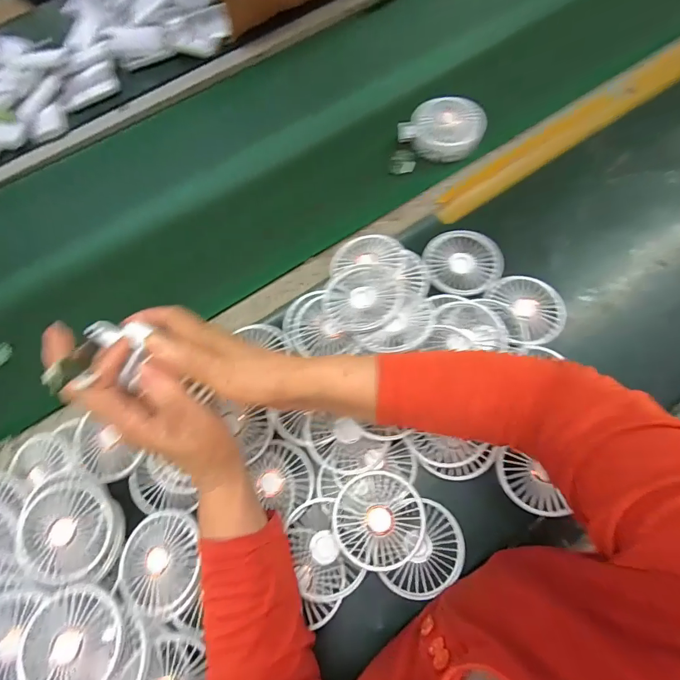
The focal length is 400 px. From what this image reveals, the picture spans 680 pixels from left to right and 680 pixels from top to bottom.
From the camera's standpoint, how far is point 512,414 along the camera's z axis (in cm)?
30.5

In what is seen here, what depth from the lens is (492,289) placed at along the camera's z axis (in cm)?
48.9

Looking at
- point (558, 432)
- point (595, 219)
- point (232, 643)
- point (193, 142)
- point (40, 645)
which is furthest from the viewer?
point (193, 142)

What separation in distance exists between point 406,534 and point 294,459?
138mm

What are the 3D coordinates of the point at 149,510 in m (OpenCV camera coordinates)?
(-0.201, 0.180, 0.422)

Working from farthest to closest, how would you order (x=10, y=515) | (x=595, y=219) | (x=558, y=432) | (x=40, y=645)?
(x=595, y=219), (x=10, y=515), (x=40, y=645), (x=558, y=432)

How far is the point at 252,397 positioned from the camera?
0.948 feet

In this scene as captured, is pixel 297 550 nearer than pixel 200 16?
Yes

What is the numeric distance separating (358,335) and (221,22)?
63.7cm

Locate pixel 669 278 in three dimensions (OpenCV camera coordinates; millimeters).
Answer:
(407, -75, 494)

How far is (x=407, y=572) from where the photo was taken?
397mm

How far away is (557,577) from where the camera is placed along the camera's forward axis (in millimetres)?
243

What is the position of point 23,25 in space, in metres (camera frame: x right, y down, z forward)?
(-0.596, -0.591, 0.753)

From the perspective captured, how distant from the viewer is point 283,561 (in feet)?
1.179

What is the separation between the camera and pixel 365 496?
405 mm

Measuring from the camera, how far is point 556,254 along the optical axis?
525 mm

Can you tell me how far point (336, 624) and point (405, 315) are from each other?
1.061ft

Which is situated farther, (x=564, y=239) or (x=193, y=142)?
(x=193, y=142)

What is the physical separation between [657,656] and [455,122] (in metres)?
0.581

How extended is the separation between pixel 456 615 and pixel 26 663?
1.228ft

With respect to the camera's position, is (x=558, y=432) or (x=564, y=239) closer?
(x=558, y=432)

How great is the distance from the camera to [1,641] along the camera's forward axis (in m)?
0.362

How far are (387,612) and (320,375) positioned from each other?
261 mm
